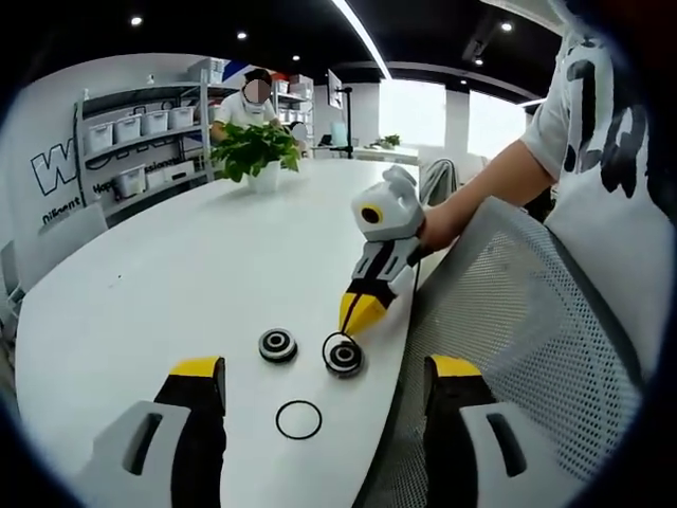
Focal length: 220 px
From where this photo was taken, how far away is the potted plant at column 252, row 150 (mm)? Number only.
733
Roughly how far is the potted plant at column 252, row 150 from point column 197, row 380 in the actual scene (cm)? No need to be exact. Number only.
84
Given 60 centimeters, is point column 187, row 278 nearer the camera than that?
Yes
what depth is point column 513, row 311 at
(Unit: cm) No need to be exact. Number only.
16
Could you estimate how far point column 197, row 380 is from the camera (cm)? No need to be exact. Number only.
8
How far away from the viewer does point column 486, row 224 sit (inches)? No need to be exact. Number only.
9
